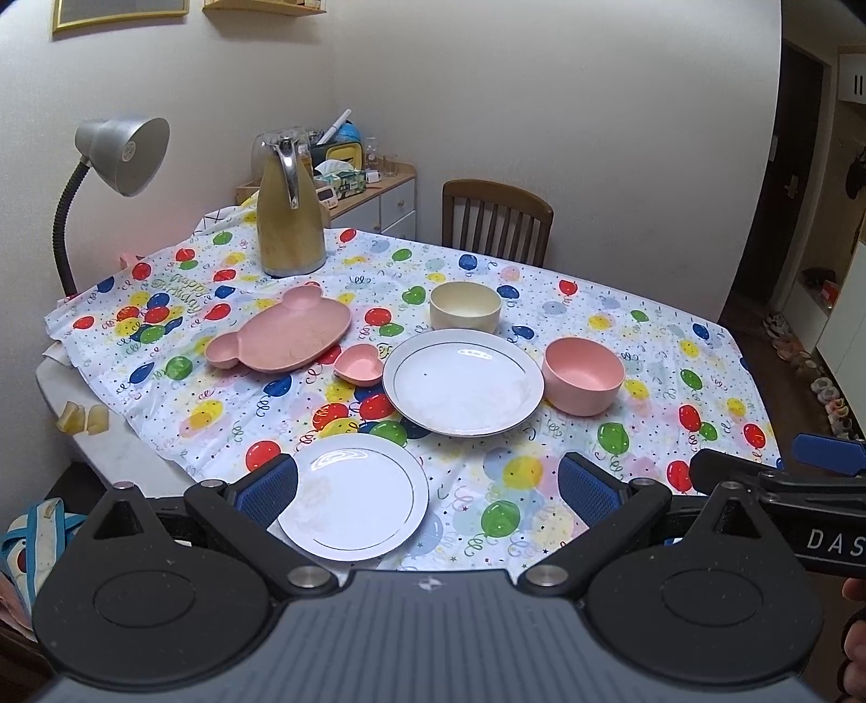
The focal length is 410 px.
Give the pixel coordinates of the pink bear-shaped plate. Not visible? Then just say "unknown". <281, 337>
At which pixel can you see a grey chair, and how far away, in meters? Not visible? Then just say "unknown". unknown
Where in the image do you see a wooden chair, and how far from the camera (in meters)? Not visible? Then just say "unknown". <496, 219>, 1.36 m
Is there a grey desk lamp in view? Yes.
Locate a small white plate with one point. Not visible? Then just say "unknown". <354, 498>
